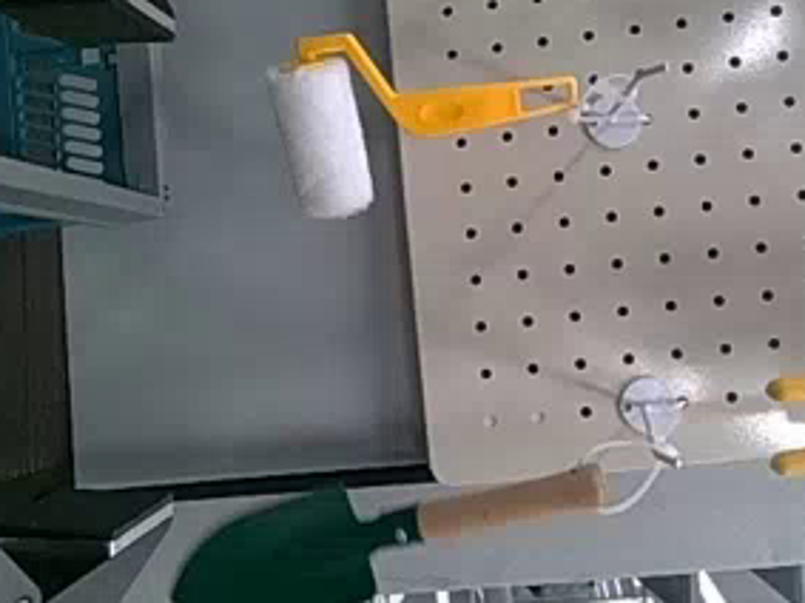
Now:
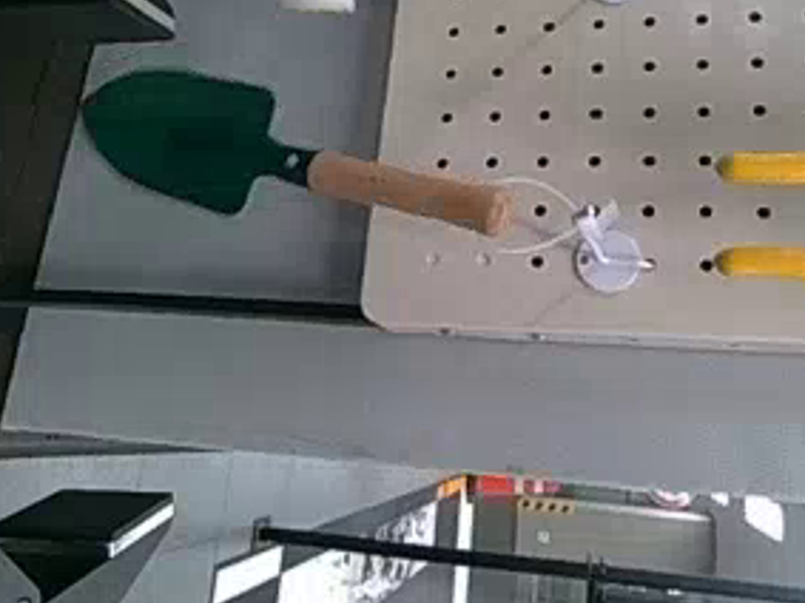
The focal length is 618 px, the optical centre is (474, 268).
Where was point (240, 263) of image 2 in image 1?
[289, 427]
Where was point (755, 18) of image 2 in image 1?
[748, 154]
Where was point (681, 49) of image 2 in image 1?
[685, 192]
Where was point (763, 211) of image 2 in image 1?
[772, 341]
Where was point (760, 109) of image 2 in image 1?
[762, 246]
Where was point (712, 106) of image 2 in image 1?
[720, 247]
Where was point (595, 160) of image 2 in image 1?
[623, 310]
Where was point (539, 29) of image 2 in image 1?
[549, 180]
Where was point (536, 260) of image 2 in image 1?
[584, 410]
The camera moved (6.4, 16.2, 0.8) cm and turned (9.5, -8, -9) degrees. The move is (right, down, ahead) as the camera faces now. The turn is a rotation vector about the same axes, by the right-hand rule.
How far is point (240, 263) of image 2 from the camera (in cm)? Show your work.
In image 1: (289, 427)
Lens distortion: small
With the camera's turn undone = (289, 427) rotated by (-9.5, 8, 9) degrees = (341, 508)
Parallax in y = 508 - 263 = 245 px
Pixels from centre = 508 - 268 = 240 px
Depth = (focal length * move down - pixels from centre * move ahead) / parallax = (618 * 16.2 - 240 * 0.8) / 245 = (10011.6 - 192) / 245 = 9819.6 / 245 = 40.1 cm
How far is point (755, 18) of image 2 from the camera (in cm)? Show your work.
In image 1: (748, 154)
Lens distortion: small
With the camera's turn undone = (748, 154) rotated by (-9.5, 8, 9) degrees = (862, 307)
Parallax in y = 307 - 18 = 289 px
Pixels from centre = 307 - 268 = 39 px
Depth = (focal length * move down - pixels from centre * move ahead) / parallax = (618 * 16.2 - 39 * 0.8) / 289 = (10011.6 - 31.2) / 289 = 9980.4 / 289 = 34.5 cm
